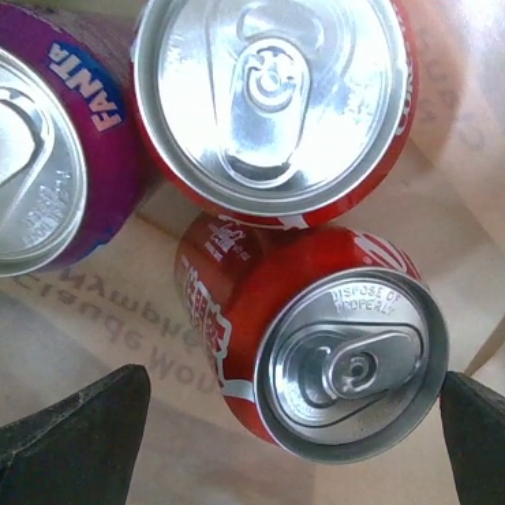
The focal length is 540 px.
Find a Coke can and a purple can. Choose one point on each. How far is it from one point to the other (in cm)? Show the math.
Coke can: pixel (320, 321), depth: about 12.0 cm
Purple can: pixel (4, 153), depth: about 11.5 cm
Gap in the image plane: about 7.7 cm
Depth gap = 12.0 - 11.5 = 0.5 cm
Straight-line distance = sqrt(gap in the image plane^2 + depth gap^2) = sqrt(7.7^2 + 0.5^2) = 7.7 cm
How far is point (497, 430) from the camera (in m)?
0.108
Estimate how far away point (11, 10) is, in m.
0.113
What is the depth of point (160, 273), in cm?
21.2
